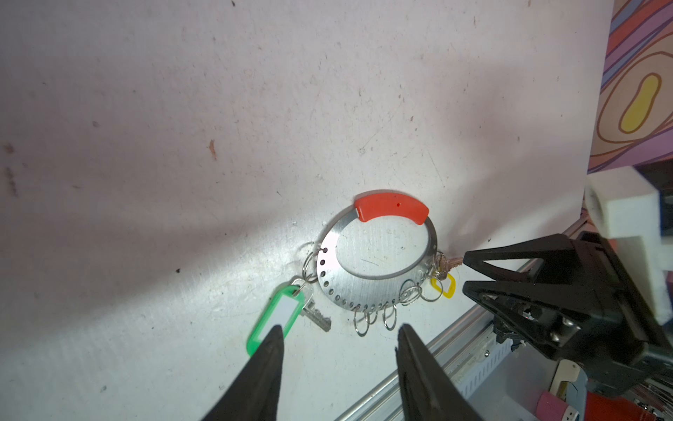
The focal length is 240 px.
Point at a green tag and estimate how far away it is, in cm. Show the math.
Pixel: (286, 306)
Endpoints: (263, 314), (289, 330)
Apparent size = sqrt((289 - 263)**2 + (330 - 314)**2) = 31 px
Real size ~ 2.0 cm
Distance = focal length * real size / apparent size = 240 * 2.0 / 31 = 15.5 cm
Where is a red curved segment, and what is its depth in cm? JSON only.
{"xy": [377, 205], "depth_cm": 18.3}
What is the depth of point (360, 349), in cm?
20.3
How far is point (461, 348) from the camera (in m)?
0.299
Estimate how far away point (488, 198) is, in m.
0.278
